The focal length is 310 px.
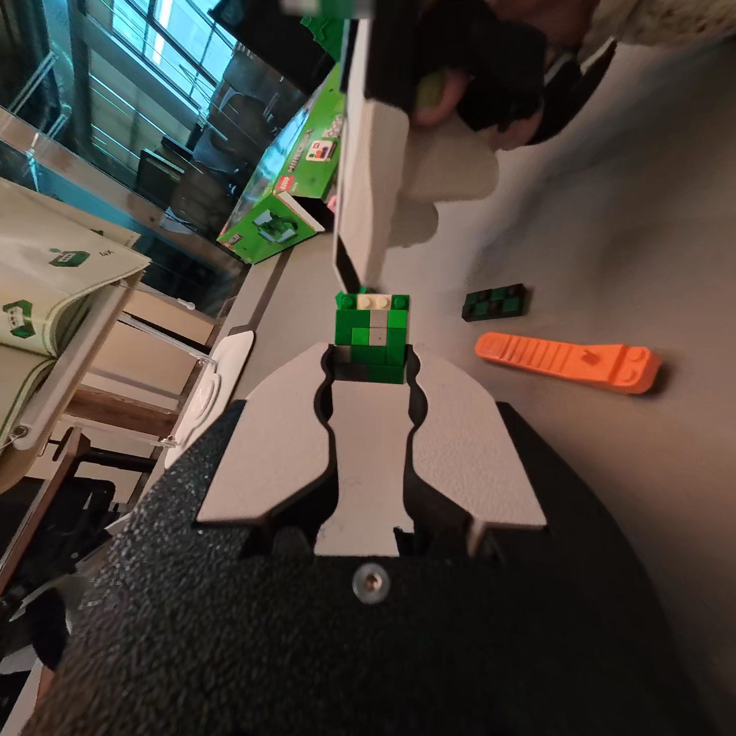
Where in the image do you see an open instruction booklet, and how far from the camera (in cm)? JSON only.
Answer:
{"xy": [59, 278], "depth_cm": 32.7}

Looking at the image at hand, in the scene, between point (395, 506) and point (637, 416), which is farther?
point (395, 506)

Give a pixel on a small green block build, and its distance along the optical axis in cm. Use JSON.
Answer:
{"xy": [372, 338], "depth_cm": 13.4}

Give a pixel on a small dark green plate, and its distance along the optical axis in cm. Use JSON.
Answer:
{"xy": [496, 300], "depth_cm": 16.8}

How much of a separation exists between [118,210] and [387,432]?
163.38 inches

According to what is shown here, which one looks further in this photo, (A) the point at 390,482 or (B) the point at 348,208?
(A) the point at 390,482

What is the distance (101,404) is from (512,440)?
8.458 feet

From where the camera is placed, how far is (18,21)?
3359 millimetres

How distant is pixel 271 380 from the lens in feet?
0.34

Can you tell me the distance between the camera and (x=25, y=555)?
1212mm

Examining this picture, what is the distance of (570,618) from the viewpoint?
46 mm

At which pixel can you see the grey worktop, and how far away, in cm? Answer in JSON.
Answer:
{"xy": [597, 239], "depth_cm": 14.9}

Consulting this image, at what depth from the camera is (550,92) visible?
139 millimetres

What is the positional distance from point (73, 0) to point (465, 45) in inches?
253.25

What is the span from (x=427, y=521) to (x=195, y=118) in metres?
6.57

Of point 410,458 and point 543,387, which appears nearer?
point 410,458

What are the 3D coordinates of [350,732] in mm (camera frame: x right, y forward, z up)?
(-2, 36, -43)

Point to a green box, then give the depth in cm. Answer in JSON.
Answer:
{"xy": [286, 187], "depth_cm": 37.4}

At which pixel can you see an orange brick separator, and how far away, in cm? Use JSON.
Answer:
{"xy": [569, 362], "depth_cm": 12.9}

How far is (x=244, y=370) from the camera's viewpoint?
42.1 cm

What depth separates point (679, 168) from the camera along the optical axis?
0.446ft

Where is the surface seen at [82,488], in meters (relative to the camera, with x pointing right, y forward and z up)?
(-1.247, 1.347, -0.524)

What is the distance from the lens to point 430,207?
175 millimetres
